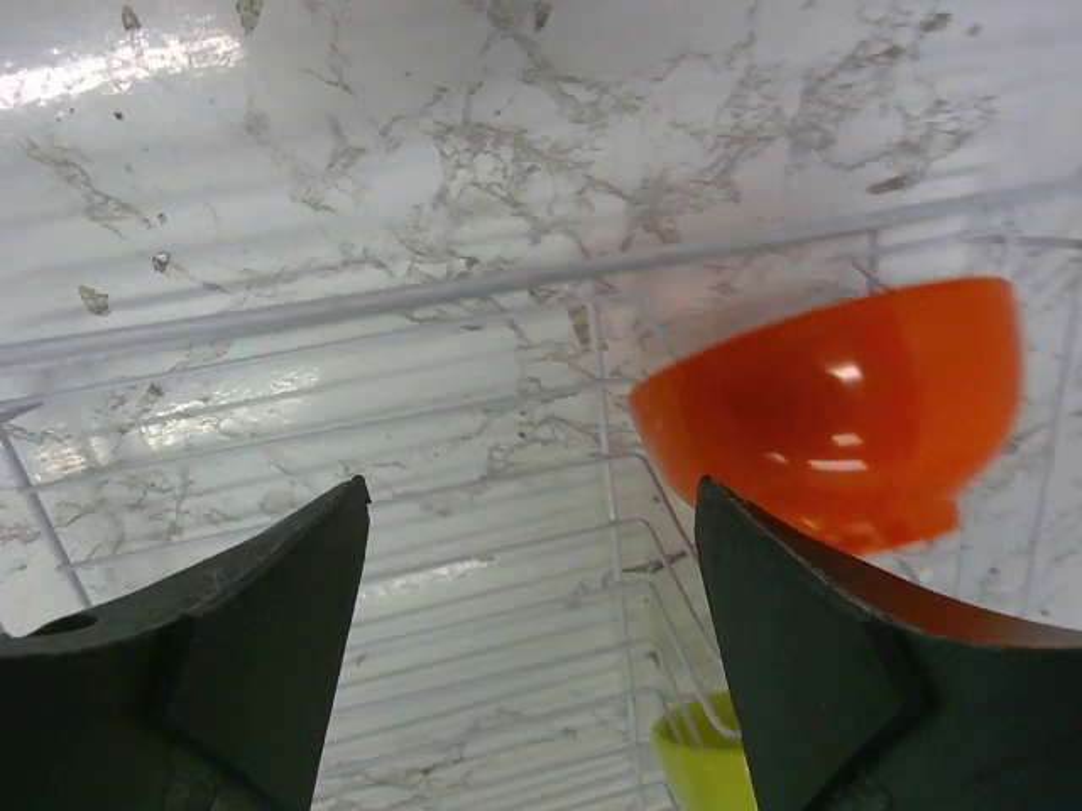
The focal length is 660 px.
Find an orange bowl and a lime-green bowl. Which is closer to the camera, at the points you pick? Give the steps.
Orange bowl: pixel (851, 414), depth ≈ 16.1 cm
Lime-green bowl: pixel (707, 778), depth ≈ 25.5 cm
Compare the depths: 16.1 < 25.5
Answer: orange bowl
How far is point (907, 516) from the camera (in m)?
0.170
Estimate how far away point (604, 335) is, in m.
0.258
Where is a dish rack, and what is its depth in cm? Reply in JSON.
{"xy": [531, 624], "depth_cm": 29.6}
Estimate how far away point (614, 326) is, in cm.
25.7
